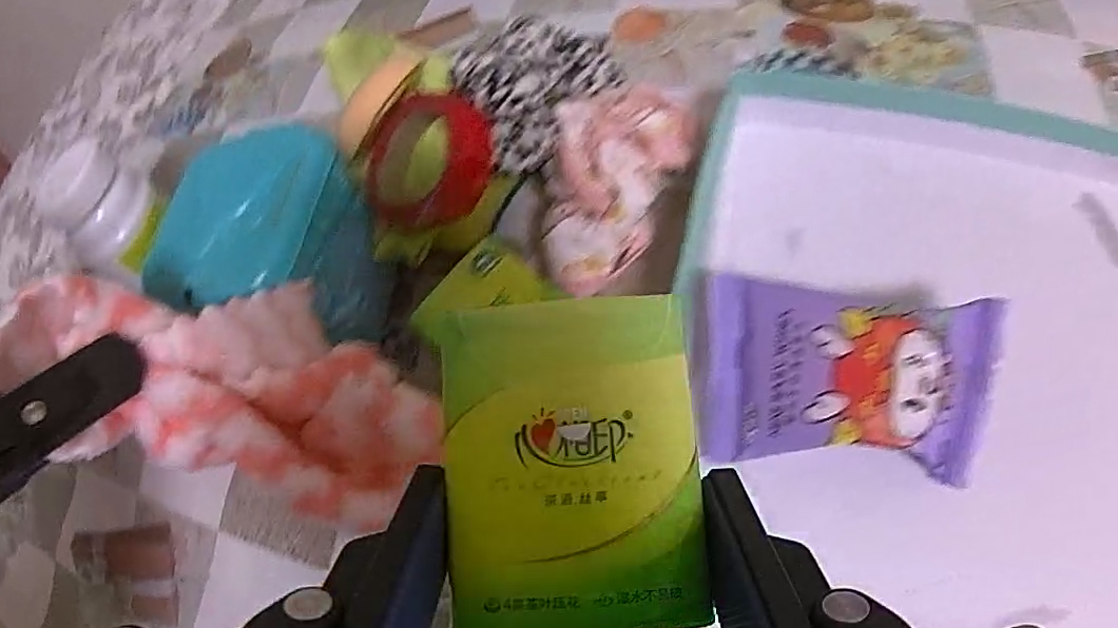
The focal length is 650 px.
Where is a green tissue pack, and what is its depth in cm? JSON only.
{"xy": [571, 442], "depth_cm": 10.7}
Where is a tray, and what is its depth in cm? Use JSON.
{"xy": [1116, 247], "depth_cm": 20.3}
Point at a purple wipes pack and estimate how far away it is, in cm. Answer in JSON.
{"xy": [800, 366], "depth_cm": 19.4}
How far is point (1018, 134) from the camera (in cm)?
22.3
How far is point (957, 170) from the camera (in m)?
0.24
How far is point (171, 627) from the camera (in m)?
0.23
